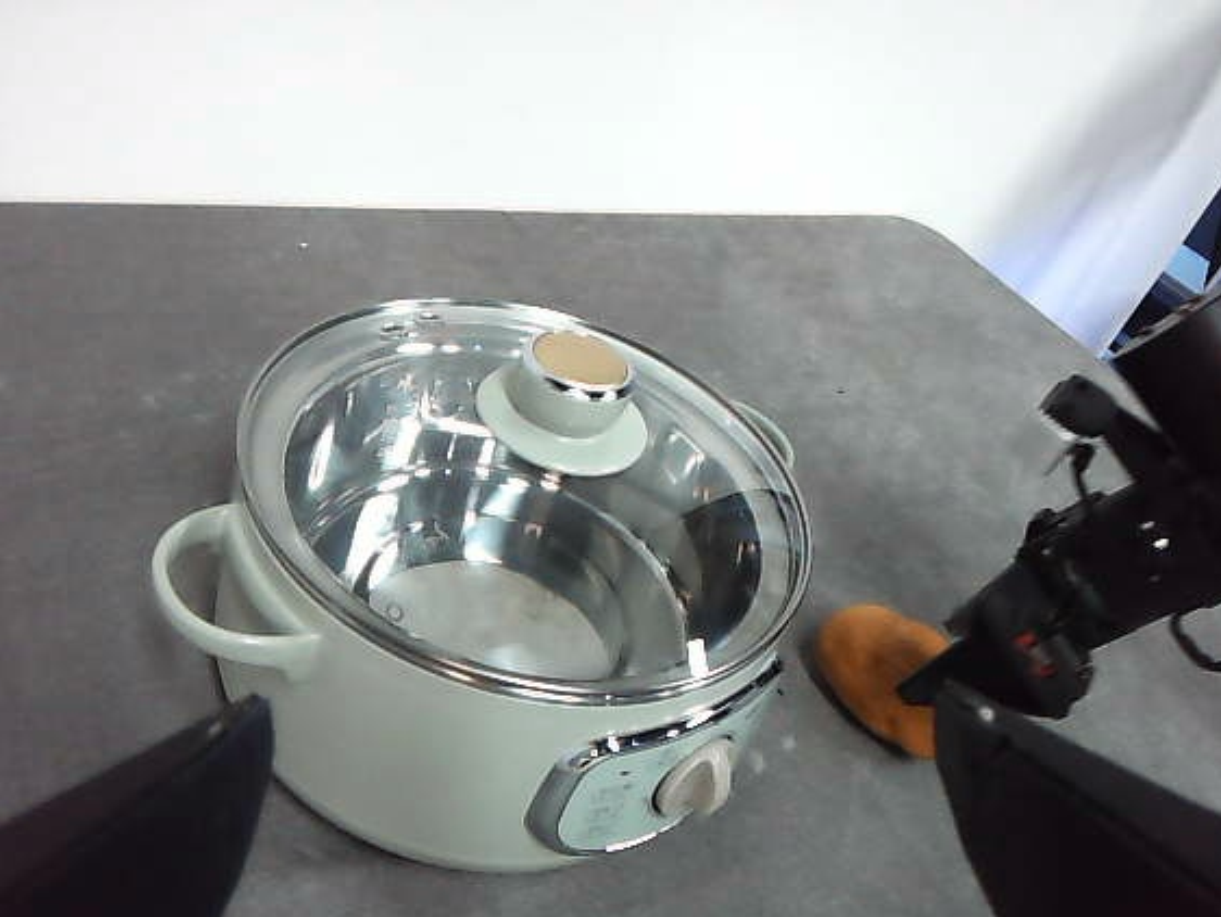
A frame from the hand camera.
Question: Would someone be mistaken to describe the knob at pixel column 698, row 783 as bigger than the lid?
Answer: yes

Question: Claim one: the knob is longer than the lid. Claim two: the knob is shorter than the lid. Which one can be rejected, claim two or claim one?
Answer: claim one

